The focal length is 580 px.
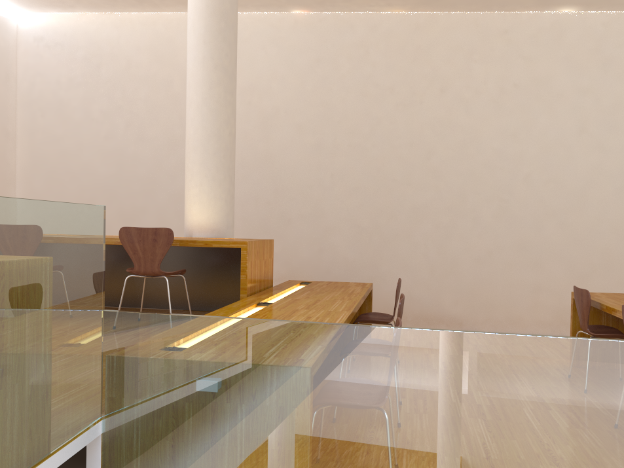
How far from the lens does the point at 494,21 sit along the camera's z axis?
242 inches

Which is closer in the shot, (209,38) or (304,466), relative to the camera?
(304,466)

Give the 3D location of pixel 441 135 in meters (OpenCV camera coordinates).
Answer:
(1.40, -1.06, 6.25)

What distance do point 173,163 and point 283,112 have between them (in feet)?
4.64

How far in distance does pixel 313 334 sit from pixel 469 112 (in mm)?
4886

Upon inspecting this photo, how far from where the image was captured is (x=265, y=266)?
4.49 m

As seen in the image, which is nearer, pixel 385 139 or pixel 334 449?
pixel 334 449

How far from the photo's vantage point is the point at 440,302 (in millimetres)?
6260

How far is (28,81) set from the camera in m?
7.07

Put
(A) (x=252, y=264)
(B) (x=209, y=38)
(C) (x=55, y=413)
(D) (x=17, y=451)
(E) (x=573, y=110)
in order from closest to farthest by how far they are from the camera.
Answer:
(D) (x=17, y=451) → (C) (x=55, y=413) → (A) (x=252, y=264) → (B) (x=209, y=38) → (E) (x=573, y=110)

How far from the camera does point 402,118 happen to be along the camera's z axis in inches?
249

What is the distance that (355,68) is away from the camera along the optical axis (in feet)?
21.0

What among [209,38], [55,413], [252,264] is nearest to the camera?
[55,413]

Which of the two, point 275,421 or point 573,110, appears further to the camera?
point 573,110

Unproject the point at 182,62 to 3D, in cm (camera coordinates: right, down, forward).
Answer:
(-150, -198, 674)

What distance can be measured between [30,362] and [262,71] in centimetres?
539

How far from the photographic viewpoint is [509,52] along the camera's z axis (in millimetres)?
6121

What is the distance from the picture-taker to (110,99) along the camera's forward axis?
6893 millimetres

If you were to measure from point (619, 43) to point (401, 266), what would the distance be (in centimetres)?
320

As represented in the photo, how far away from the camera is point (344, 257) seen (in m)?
6.43

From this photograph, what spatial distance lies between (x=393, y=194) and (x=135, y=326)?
460cm

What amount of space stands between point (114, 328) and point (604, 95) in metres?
5.66

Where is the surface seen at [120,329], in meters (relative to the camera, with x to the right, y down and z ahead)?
(-0.68, 0.34, 2.07)
